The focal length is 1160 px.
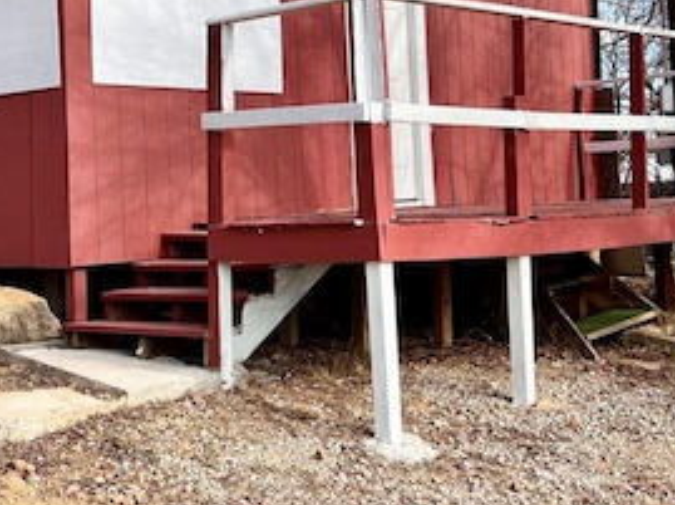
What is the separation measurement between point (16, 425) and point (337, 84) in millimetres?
3562

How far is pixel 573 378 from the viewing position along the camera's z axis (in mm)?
6525

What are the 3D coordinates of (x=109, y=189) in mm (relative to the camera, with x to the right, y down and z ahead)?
(-1265, -345, 6331)

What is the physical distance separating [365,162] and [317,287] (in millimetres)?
2458

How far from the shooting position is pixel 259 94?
698 centimetres

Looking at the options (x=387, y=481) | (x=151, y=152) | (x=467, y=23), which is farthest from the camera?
(x=467, y=23)

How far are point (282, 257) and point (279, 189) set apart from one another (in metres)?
1.80

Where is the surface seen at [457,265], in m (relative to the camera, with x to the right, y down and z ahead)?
(0.78, 0.07, 7.72)

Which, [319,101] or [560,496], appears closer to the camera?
[560,496]

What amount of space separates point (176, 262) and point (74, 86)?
1110 millimetres

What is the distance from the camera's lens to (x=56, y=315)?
21.9 ft

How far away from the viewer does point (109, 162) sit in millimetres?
6320

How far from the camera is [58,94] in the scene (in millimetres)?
6132

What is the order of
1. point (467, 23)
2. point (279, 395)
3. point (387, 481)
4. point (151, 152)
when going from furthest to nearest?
point (467, 23), point (151, 152), point (279, 395), point (387, 481)

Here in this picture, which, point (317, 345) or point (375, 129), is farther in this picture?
point (317, 345)

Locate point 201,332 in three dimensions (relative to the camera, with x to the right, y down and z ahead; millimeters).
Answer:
(-671, 391, 5740)

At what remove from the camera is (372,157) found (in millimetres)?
4901

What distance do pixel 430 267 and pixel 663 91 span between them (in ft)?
29.5

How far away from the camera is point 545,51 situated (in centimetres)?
909

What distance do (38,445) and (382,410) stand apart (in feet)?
4.64

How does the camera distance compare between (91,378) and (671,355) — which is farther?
(671,355)

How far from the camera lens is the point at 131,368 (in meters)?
5.71

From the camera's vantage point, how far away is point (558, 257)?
817cm
